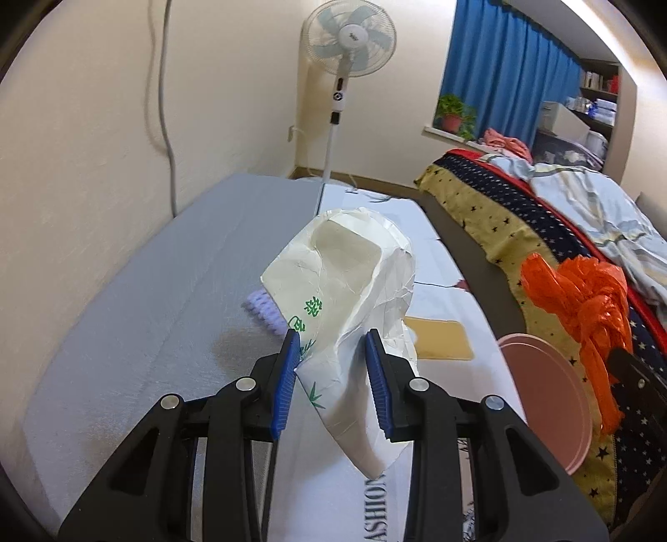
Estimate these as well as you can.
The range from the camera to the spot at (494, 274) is 57.0 centimetres.
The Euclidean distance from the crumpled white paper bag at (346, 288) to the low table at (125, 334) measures 22.8 centimetres.
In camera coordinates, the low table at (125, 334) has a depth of 18.7 centimetres.
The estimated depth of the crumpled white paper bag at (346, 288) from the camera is 12.0 centimetres.
